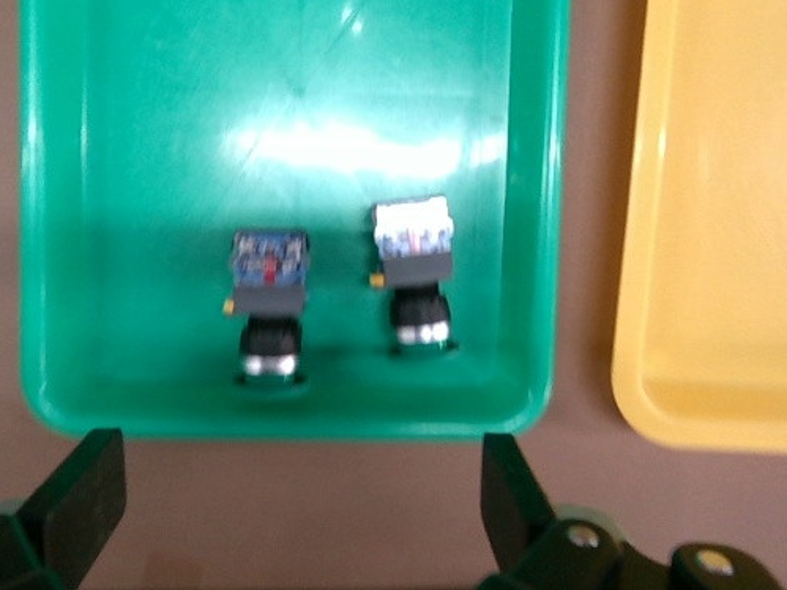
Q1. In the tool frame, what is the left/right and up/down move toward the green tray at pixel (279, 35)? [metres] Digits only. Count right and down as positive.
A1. [-0.022, -0.137]

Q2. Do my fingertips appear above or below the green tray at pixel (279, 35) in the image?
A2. below

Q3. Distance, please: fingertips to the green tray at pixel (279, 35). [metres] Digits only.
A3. 0.206

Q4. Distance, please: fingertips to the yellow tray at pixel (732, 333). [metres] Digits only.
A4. 0.265

